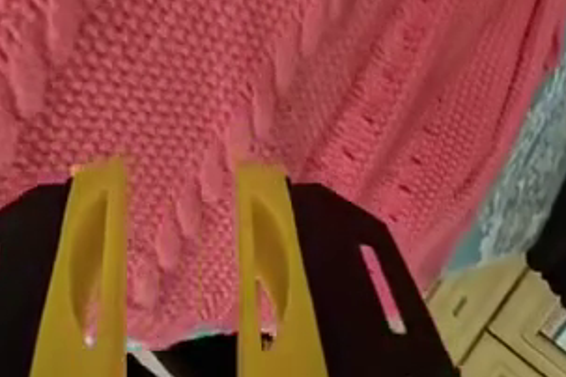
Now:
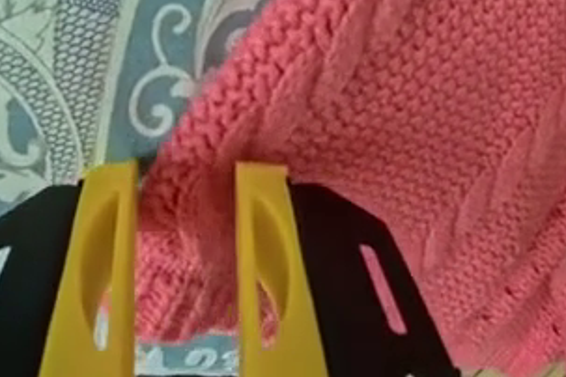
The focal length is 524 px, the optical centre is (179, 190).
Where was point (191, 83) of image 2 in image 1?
out of view
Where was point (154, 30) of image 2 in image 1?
out of view
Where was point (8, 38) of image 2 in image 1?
out of view
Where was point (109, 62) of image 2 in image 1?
out of view
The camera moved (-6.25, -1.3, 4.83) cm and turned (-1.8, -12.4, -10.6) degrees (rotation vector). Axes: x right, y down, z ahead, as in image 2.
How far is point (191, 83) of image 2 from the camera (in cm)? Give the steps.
Same point in image 1: out of view, so can't triangulate
Depth by eye ≈ 17.5 cm
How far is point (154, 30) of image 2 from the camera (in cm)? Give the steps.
Same point in image 1: out of view, so can't triangulate
Depth by eye ≈ 16.2 cm
